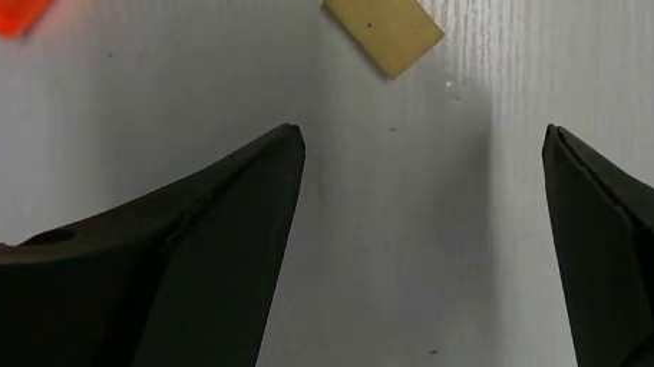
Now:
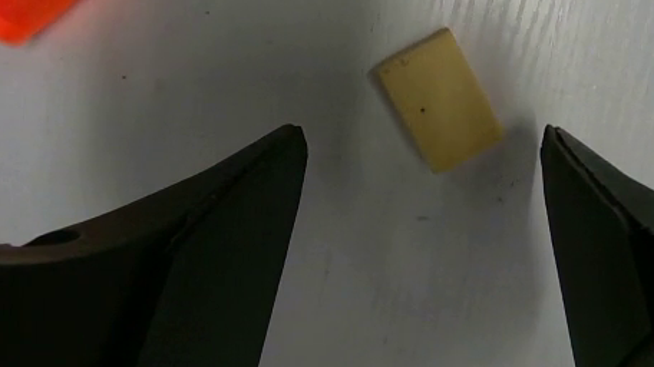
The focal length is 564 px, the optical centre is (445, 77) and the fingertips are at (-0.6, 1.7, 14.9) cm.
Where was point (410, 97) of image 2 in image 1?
[357, 16]
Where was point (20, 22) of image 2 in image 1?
[12, 15]
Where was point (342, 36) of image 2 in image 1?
out of view
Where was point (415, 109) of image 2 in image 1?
[362, 26]
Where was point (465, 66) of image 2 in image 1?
out of view
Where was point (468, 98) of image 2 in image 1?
[406, 8]
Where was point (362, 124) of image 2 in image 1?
[324, 57]
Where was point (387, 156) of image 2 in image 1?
[351, 78]
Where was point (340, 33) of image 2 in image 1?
out of view
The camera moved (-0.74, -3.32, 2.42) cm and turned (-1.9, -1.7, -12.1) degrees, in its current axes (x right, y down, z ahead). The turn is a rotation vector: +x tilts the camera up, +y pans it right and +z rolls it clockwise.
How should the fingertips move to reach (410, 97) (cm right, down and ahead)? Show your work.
In image 1: (357, 16)
Lens distortion: small
With the camera's turn undone = (357, 16) rotated by (1.9, 1.7, 12.1) degrees = (390, -18)
Disparity in y = -18 - 97 = -115 px
Pixels from centre = -18 - 77 = -95 px
Depth = (focal length × move down - pixels from centre × move ahead) / disparity = (564 × (-3.32) - (-95) × 2.42) / (-115) = (-1872.48 - (-229.9)) / (-115) = -1642.58 / (-115) = 14.3 cm
Right of the camera = (x - centre x) × depth / focal length = (410 - 445) × 14.3 / 564 = -0.9 cm
Down from the camera = (y - centre y) × depth / focal length = (97 - 77) × 14.3 / 564 = 0.5 cm
From the fingertips = (right, down, depth) - fingertips = (-0.9, 0.5, 14.3) - (-0.6, 1.7, 14.9) = (-0.3, -1.2, -0.6) cm
Between the fingers? maybe
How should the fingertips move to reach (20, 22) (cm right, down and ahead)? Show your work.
In image 1: (12, 15)
Lens distortion: small
With the camera's turn undone = (12, 15) rotated by (1.9, 1.7, 12.1) degrees = (59, -89)
Disparity in y = -89 - 22 = -111 px
Pixels from centre = -89 - 77 = -166 px
Depth = (focal length × move down - pixels from centre × move ahead) / disparity = (564 × (-3.32) - (-166) × 2.42) / (-111) = (-1872.48 - (-401.72)) / (-111) = -1470.76 / (-111) = 13.3 cm
Right of the camera ≈ -10.2 cm
Down from the camera ≈ -1.3 cm
From the fingertips = (right, down, depth) - fingertips = (-10.2, -1.3, 13.3) - (-0.6, 1.7, 14.9) = (-9.6, -3.0, -1.6) cm
Between the fingers? no
